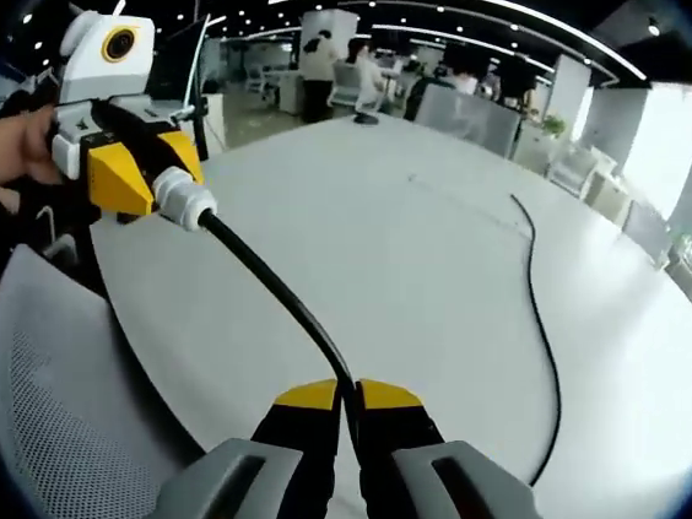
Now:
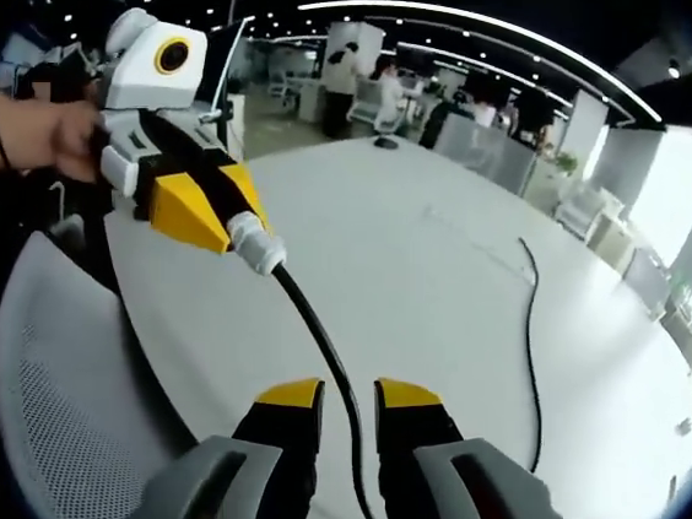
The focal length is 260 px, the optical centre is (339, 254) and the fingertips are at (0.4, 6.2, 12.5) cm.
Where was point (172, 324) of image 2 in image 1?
[157, 320]
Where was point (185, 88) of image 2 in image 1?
[135, 74]
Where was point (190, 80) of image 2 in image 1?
[140, 65]
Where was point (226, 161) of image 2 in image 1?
[167, 129]
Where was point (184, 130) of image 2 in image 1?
[131, 111]
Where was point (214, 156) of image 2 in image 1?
[156, 128]
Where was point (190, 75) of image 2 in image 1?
[139, 60]
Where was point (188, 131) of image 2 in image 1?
[135, 111]
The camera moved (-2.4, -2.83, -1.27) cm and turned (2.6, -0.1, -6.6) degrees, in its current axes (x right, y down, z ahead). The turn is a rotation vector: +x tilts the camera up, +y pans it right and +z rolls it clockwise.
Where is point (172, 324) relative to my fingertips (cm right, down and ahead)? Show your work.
Same point in image 1: (157, 320)
Lens distortion: too large to triangulate
Depth ~ 26.2 cm
Right of the camera ~ -20.3 cm
Down from the camera ~ 8.5 cm
Offset = (right, down, depth) - fingertips = (-20.3, 8.5, 26.2) - (0.4, 6.2, 12.5) = (-20.7, 2.3, 13.7) cm
Is that point where the fingertips would close? no
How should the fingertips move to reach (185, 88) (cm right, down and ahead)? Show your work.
Same point in image 1: (135, 74)
Lens distortion: too large to triangulate
Depth ~ 13.5 cm
Right of the camera ~ -11.1 cm
Down from the camera ~ -12.0 cm
Offset = (right, down, depth) - fingertips = (-11.1, -12.0, 13.5) - (0.4, 6.2, 12.5) = (-11.5, -18.2, 1.0) cm
Is that point where the fingertips would close? no
